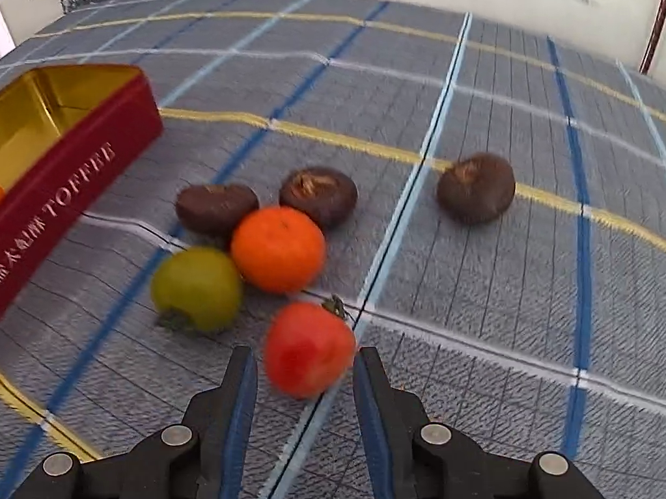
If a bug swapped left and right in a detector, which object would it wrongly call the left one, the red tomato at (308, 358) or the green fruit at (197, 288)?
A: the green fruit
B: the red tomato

B

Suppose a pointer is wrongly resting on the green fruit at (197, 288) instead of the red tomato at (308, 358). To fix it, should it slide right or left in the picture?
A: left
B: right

B

